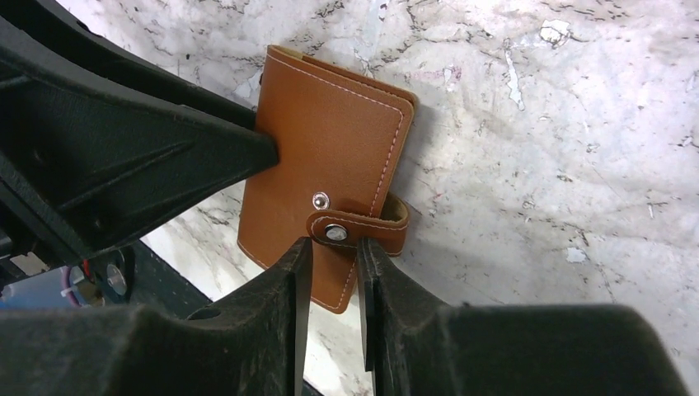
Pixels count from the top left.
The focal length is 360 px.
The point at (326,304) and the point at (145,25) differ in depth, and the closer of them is the point at (326,304).
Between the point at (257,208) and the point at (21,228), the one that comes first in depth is the point at (21,228).
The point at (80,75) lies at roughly 4.4 inches from the camera.
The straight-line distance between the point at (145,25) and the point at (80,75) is 5.2 inches.
